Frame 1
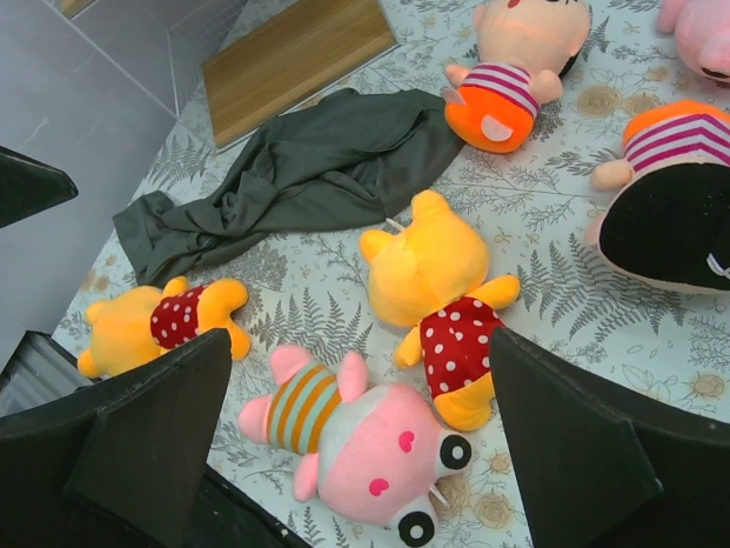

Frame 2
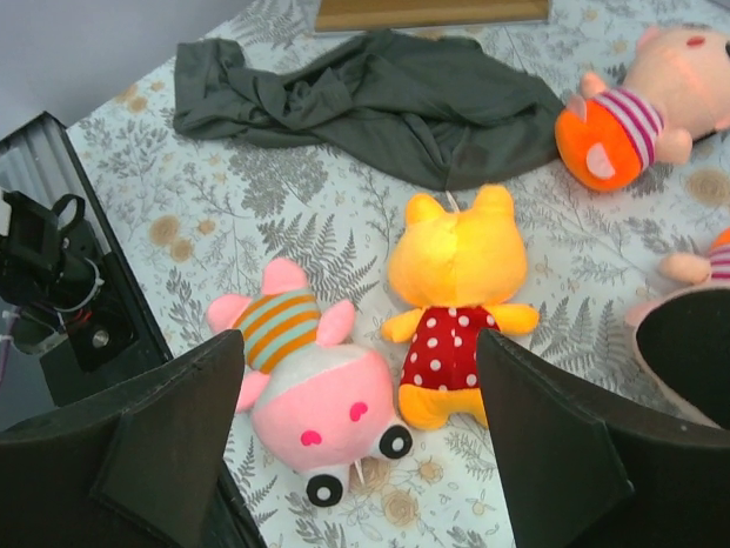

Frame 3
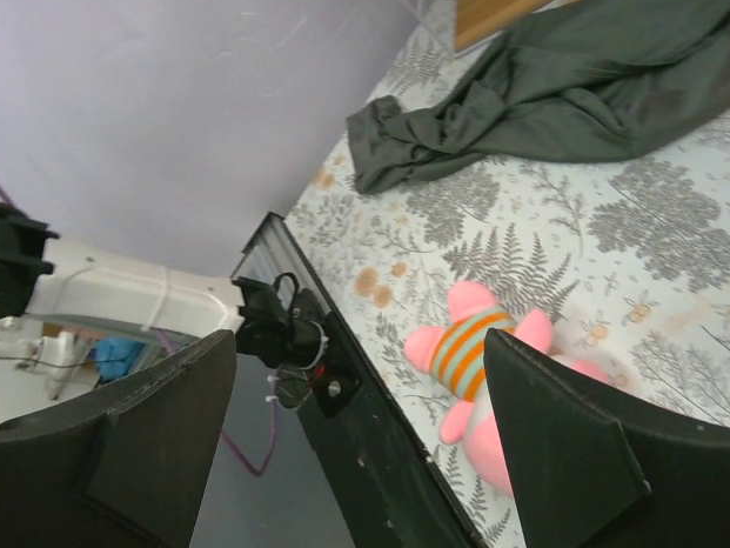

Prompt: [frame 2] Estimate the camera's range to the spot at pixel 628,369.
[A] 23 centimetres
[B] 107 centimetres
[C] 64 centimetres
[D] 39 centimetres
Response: D

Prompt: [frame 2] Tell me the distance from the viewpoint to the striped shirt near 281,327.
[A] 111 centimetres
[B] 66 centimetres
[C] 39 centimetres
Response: C

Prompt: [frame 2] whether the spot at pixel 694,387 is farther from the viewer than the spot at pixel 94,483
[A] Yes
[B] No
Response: A

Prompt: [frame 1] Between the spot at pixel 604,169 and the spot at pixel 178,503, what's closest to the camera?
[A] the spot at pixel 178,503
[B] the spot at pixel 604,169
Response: A

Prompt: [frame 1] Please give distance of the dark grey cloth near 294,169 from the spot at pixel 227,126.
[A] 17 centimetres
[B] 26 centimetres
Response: A

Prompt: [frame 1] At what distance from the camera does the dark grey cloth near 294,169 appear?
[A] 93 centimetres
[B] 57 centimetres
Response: B

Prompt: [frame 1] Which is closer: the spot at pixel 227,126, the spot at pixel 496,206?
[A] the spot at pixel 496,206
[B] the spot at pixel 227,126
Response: A

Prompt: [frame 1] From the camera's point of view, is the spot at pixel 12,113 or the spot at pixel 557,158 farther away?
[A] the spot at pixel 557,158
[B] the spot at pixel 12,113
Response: B

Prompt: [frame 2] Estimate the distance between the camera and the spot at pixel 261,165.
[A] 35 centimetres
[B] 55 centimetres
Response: B

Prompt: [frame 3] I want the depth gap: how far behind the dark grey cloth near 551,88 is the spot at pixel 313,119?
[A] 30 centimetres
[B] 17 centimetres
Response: A

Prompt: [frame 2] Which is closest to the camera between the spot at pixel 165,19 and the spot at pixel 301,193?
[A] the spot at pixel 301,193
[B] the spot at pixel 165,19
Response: A

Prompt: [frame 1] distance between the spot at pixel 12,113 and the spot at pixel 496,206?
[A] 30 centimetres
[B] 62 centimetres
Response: B

